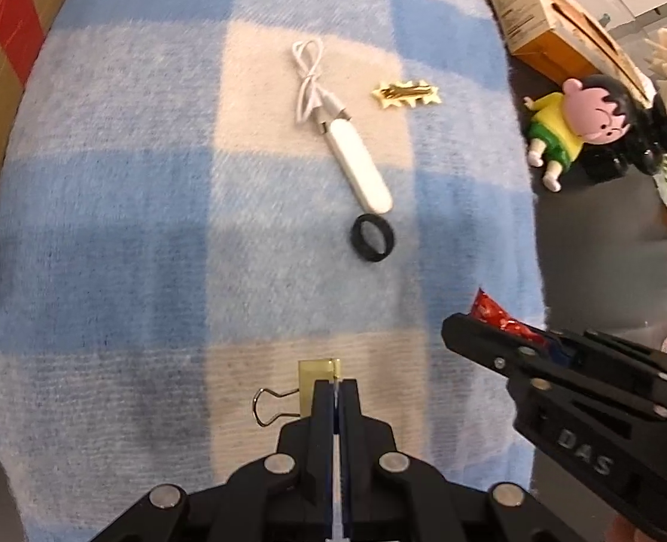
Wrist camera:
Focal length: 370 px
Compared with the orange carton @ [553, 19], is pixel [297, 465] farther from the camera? No.
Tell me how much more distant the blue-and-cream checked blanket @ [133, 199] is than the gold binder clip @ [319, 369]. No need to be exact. Roughly 34 millimeters.
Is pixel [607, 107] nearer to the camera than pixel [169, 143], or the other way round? Pixel [169, 143].
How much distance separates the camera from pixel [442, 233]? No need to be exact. Roughly 240 millimeters.
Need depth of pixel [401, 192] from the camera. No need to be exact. Roughly 231 millimeters.
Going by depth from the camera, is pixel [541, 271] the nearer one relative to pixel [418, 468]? No.
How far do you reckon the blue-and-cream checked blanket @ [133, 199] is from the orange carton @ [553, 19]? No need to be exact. Roughly 421 millimeters.
